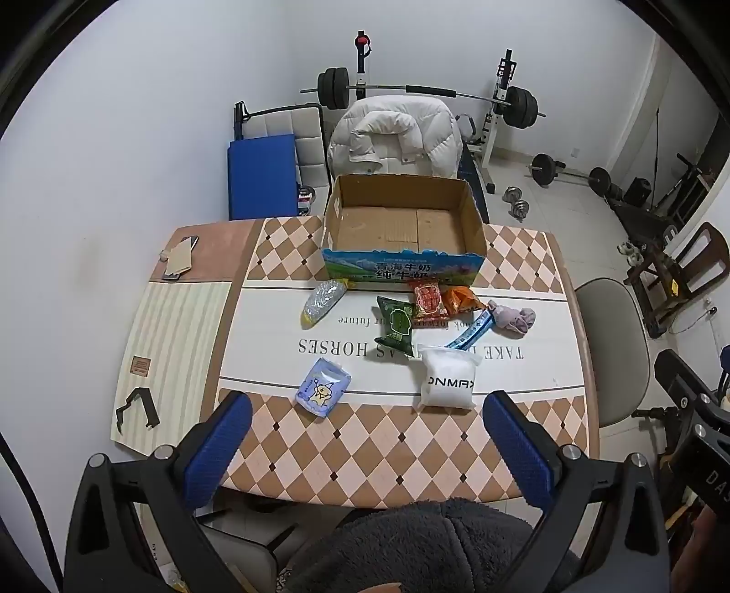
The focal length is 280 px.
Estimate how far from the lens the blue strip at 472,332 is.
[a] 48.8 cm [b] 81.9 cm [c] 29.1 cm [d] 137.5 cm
[a] 48.8 cm
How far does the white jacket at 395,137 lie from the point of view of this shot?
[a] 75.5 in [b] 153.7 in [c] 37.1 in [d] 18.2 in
[c] 37.1 in
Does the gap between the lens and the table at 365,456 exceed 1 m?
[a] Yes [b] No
[b] No
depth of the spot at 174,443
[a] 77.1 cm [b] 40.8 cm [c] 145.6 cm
[b] 40.8 cm
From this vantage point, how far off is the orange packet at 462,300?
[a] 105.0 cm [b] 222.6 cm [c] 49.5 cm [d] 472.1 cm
[c] 49.5 cm
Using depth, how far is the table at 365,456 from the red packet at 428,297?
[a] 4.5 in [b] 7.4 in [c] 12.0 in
[c] 12.0 in
